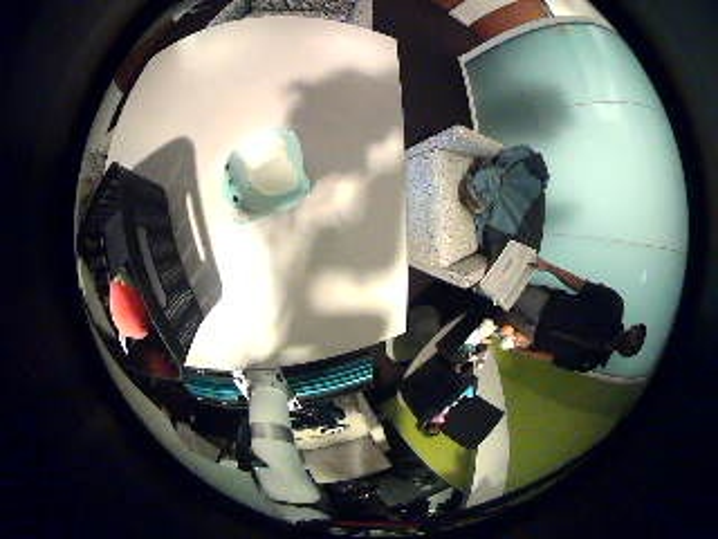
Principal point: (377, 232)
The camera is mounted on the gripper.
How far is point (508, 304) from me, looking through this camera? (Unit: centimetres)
I'd estimate 75.1 cm.
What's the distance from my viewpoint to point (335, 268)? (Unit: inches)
Depth: 11.5 in.
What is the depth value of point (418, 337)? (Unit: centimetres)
The depth is 142.4 cm.
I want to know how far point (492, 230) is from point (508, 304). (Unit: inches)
Roughly 18.0 in in a straight line.
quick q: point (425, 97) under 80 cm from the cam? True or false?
false
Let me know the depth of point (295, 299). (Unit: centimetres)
Point (295, 299) sits about 26.2 cm away.
